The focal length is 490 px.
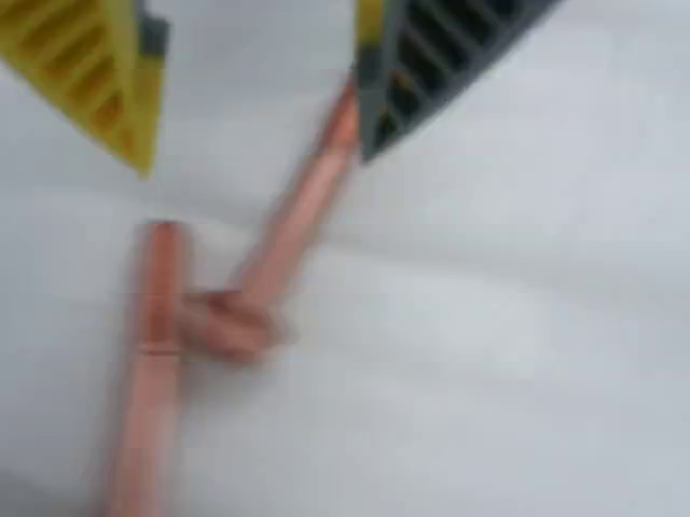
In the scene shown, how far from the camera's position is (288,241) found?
0.188 meters

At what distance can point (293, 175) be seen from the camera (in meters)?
0.193

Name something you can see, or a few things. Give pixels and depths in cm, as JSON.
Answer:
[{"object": "slanted bolt", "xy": [291, 236], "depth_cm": 18.8}]

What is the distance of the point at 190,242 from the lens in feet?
0.654

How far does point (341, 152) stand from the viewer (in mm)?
183

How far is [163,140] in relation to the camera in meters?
0.189

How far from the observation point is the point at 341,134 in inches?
7.15
